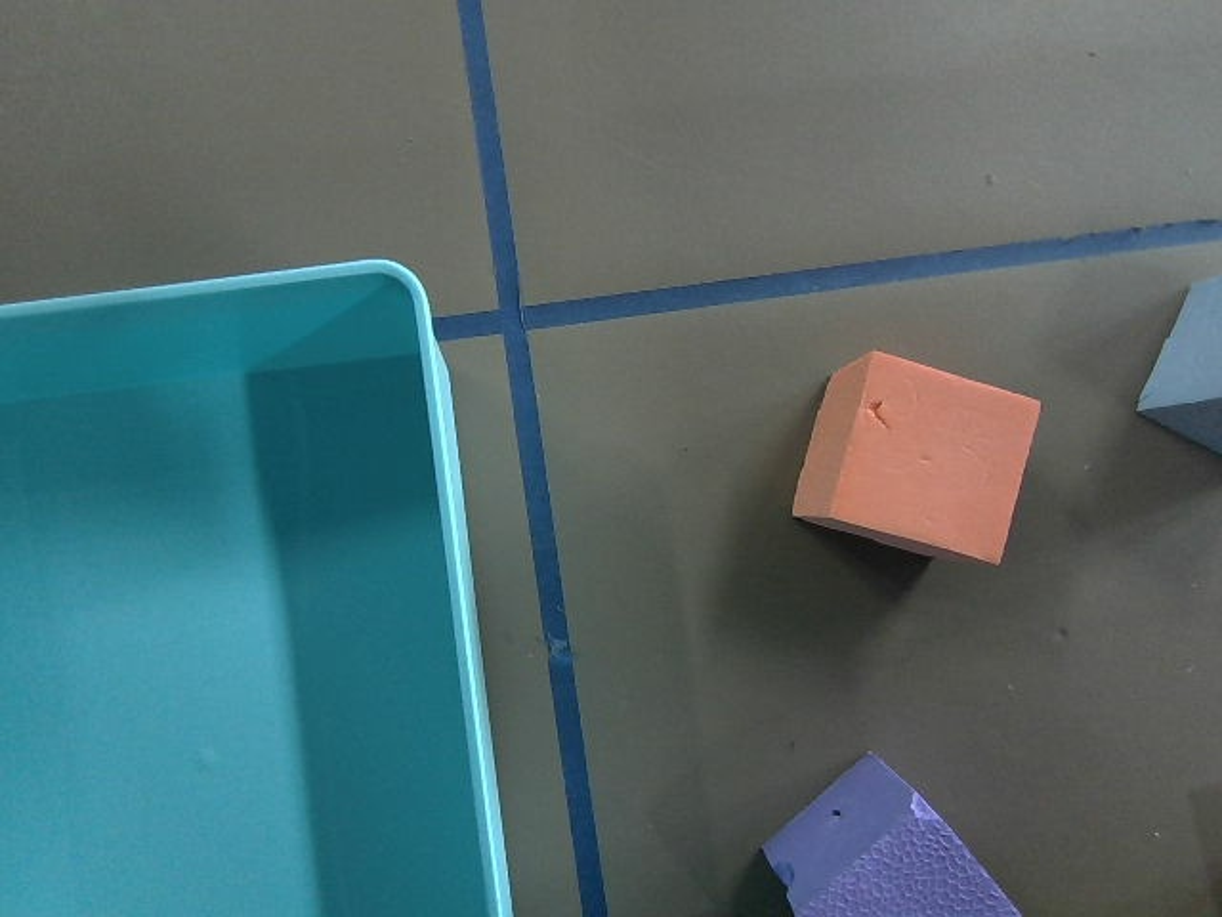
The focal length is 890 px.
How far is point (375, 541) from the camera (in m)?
0.36
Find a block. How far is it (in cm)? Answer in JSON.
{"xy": [919, 449], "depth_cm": 31.0}
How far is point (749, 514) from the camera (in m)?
0.36
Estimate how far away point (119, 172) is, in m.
0.36
